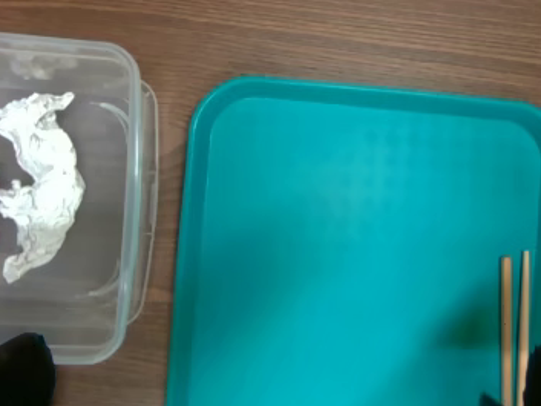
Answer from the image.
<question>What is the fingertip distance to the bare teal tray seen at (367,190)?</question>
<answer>0.313 m</answer>
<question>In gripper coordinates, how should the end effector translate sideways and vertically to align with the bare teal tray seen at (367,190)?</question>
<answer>right 0.060 m, down 0.108 m</answer>
